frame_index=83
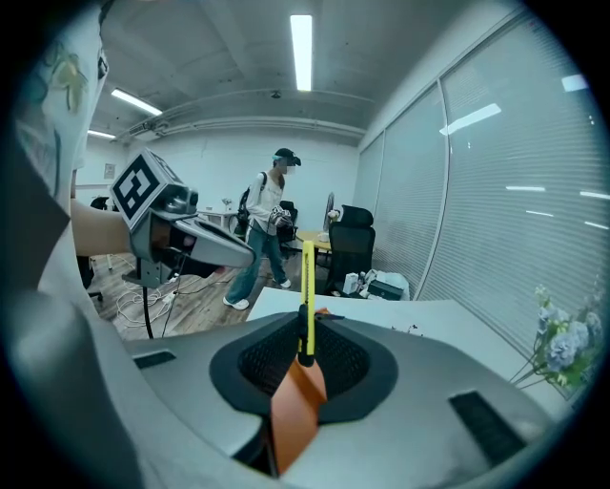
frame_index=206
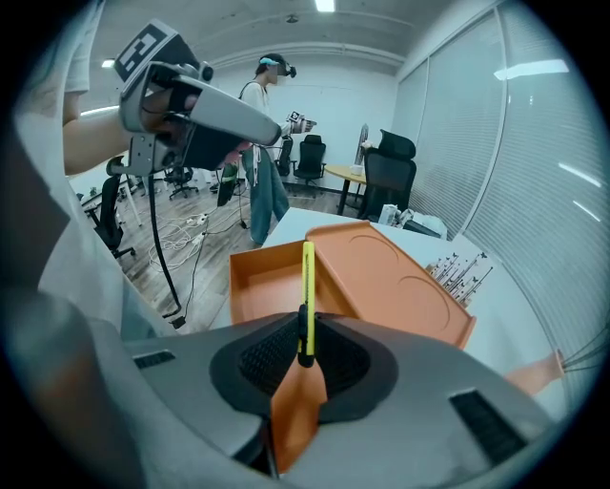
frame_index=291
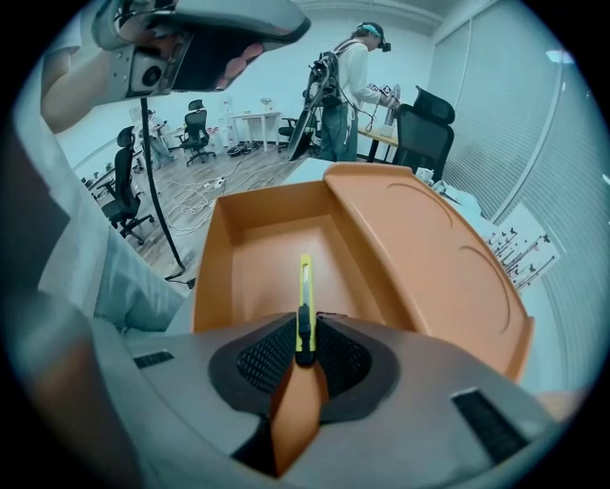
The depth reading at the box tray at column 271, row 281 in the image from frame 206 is 0.2 metres.
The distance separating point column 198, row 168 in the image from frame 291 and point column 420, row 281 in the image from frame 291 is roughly 3.4 metres.
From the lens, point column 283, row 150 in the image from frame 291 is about 2.7 metres away.
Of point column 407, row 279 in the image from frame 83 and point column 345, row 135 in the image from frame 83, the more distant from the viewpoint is point column 345, row 135 in the image from frame 83.
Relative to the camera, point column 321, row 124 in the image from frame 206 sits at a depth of 2.3 metres.
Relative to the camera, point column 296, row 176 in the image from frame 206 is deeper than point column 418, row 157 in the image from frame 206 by 1.4 metres.
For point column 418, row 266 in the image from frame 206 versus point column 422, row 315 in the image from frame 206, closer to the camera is point column 422, row 315 in the image from frame 206.
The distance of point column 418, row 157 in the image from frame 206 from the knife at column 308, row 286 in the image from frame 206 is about 2.0 metres.
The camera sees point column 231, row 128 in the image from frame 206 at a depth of 0.1 metres.
